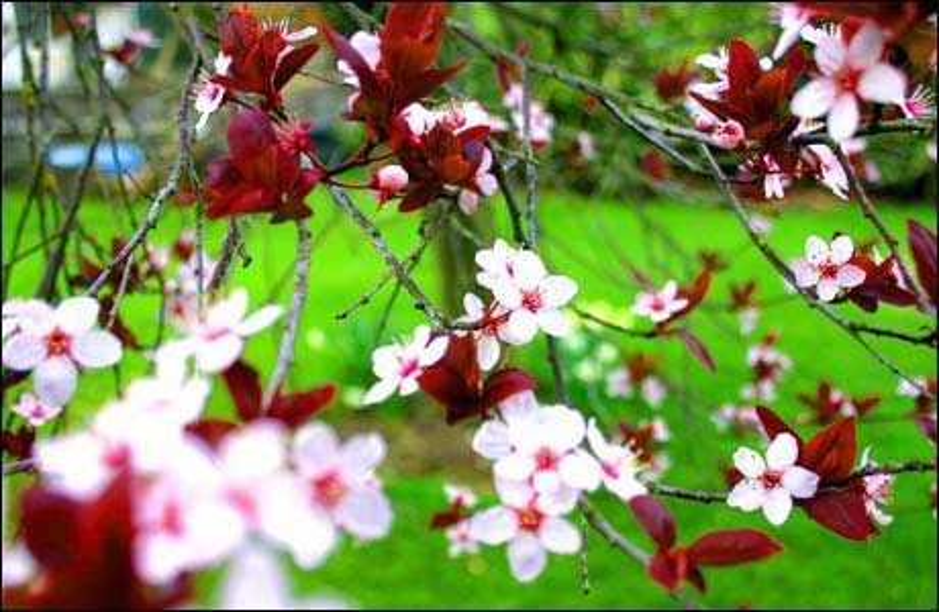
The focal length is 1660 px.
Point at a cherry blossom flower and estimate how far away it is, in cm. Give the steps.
Pixel: (221, 333)
Opposite edges: (158, 360), (280, 307)
Size in pixels = sqrt((280 - 158)**2 + (360 - 307)**2) = 133 px
True size ~ 2.5 cm
Distance = focal length * true size / size in pixels = 1660 * 2.5 / 133 = 31.2 cm
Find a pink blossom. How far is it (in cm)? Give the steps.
Pixel: (850, 80)
Opposite edges: (817, 117), (882, 33)
Size in pixels = sqrt((882 - 817)**2 + (117 - 33)**2) = 106 px
True size ~ 2.1 cm
Distance = focal length * true size / size in pixels = 1660 * 2.1 / 106 = 32.9 cm
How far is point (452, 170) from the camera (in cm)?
37.6
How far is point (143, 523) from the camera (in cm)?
25.7
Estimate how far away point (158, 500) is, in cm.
25.5
